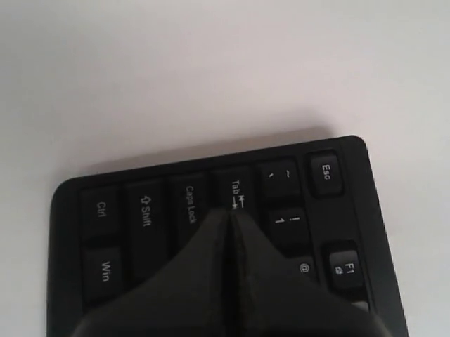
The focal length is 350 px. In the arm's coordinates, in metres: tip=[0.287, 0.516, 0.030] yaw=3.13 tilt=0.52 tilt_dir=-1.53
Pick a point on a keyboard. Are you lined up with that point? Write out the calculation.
Keyboard: pixel (121, 224)
Going straight down, the gripper lands at: (228, 241)
Offset right in the picture ~ -0.045 m
Offset up in the picture ~ 0.008 m
Picture right, in the arm's axes = (cos(yaw), sin(yaw)) = (cos(3.13), sin(3.13)) = (-1.000, 0.012)
Picture up, in the arm's axes = (-sin(yaw), cos(yaw)) = (-0.012, -1.000)
Move = offset right * picture right + offset up * picture up = -0.045 * (-1.000, 0.012) + 0.008 * (-0.012, -1.000) = (0.045, -0.009) m
New position = tip + move = (0.287, 0.516) + (0.045, -0.009) = (0.332, 0.507) m
Distance to move = sqrt(0.045**2 + (-0.009)**2) = 0.046 m
Lined up (within 0.02 m)? 0.046 >= 0.02, so no
